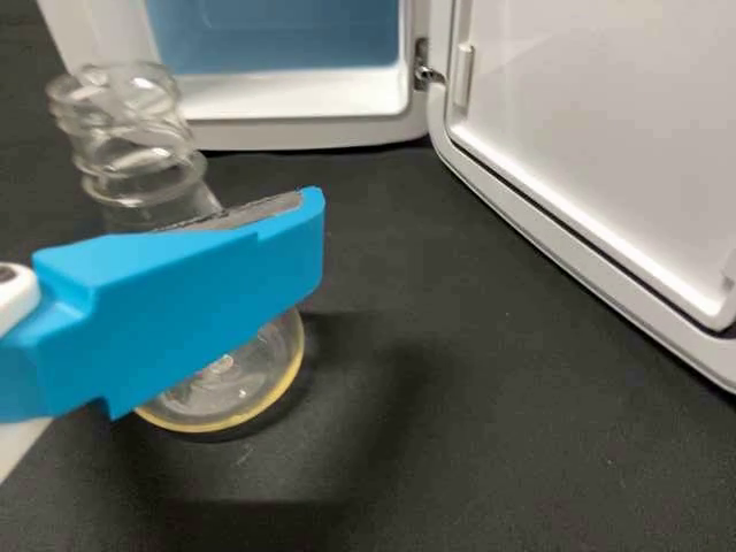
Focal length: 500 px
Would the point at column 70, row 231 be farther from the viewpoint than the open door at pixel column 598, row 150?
Yes.
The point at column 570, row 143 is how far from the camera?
24.7 centimetres.
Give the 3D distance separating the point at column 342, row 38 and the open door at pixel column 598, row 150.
33.7 centimetres.
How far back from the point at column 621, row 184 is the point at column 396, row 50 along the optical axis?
22.9 centimetres.
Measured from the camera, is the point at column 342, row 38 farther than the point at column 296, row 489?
Yes.
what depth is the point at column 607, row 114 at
22.1 centimetres.
